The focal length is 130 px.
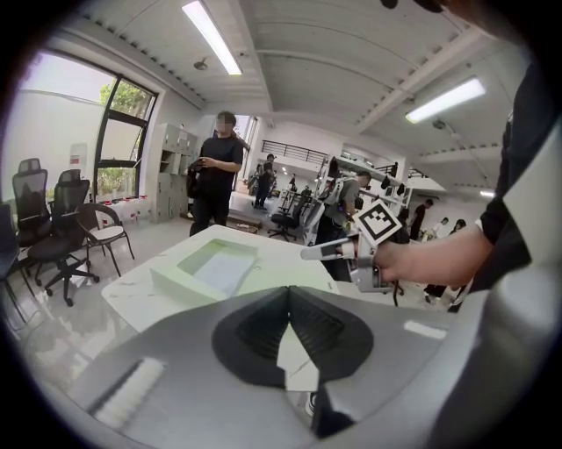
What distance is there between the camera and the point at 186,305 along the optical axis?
0.258m

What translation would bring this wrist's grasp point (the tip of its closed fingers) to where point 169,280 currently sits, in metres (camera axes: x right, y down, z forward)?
(-0.294, 0.092, 0.147)

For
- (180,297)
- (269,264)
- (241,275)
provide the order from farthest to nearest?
(269,264), (241,275), (180,297)

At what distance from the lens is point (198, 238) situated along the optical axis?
1.897 ft

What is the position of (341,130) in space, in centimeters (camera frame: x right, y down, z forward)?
(130.3, -208.0, 247.5)

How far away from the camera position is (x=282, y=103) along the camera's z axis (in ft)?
7.584

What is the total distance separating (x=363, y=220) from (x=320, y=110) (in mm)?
3202

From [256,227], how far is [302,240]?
1.083m

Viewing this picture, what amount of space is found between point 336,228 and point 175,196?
3.169 m

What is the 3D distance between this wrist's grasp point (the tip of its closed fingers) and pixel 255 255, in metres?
0.476

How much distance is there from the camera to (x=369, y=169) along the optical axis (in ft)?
7.011

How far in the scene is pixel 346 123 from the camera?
7.846ft

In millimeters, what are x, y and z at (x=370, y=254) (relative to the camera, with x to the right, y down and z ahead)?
(144, 53, 193)

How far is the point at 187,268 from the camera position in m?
0.344

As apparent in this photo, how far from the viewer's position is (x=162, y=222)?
2111 mm

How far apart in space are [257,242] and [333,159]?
2.160 metres

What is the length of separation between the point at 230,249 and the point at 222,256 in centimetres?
5.7

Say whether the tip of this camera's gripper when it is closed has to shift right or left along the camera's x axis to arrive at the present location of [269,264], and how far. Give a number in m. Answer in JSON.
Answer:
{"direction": "left", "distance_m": 0.066}

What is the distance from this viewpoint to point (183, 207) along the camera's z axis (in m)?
2.635

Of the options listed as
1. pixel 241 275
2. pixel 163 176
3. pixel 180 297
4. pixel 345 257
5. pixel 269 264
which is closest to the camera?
pixel 345 257

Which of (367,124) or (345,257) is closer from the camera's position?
(345,257)

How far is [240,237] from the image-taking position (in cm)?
73.0

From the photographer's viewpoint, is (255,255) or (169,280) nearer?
(169,280)

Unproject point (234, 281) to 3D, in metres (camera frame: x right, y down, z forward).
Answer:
(-0.154, 0.187, 0.384)

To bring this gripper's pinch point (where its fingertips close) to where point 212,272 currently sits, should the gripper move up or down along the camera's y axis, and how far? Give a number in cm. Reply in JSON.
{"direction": "down", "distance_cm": 11.4}

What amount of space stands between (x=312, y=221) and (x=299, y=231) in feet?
3.969

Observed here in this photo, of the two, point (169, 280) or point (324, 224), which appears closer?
point (169, 280)
